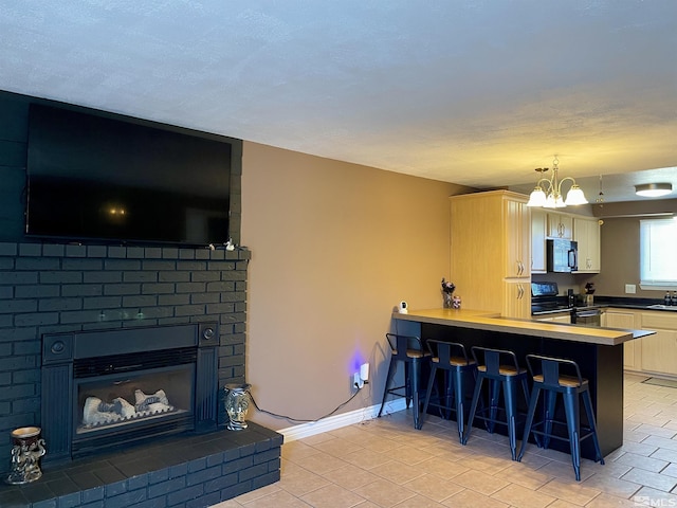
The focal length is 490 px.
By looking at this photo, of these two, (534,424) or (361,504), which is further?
(534,424)

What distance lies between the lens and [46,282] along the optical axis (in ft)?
8.90

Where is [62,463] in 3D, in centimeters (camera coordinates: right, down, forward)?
(-152, 115, 270)

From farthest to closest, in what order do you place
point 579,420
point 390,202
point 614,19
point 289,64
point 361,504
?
point 390,202 → point 579,420 → point 361,504 → point 289,64 → point 614,19

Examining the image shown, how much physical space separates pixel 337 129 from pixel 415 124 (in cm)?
52

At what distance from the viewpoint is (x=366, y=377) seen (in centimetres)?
444

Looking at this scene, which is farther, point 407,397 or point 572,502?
point 407,397

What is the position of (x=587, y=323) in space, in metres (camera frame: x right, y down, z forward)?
(3.27, 0.91, 6.43)

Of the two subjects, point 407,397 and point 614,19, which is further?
point 407,397

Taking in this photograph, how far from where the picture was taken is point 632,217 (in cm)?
711

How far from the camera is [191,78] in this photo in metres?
2.42

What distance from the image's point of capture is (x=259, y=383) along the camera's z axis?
371 centimetres

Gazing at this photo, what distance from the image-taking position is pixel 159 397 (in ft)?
10.5

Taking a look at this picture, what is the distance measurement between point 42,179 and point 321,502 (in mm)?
2428

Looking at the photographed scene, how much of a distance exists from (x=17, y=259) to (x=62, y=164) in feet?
1.89

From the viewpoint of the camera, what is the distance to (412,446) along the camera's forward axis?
3.83m

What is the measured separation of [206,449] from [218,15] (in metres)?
2.37

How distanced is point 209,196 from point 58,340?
1.28 metres

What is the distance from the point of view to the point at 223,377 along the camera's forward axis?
3.45 m

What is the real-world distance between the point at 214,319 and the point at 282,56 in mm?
1935

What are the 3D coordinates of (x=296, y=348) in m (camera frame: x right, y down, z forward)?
(-0.34, 0.76, 3.94)

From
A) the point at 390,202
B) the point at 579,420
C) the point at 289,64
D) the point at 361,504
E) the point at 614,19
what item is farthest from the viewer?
the point at 390,202

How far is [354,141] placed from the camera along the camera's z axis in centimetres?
358
